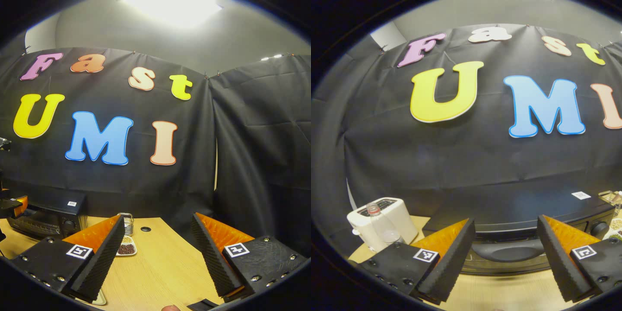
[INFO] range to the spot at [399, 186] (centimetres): 58.9
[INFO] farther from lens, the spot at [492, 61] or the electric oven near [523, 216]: spot at [492, 61]
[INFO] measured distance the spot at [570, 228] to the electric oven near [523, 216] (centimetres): 12.5
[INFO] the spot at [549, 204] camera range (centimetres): 21.4
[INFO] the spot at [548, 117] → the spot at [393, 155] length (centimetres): 69.7
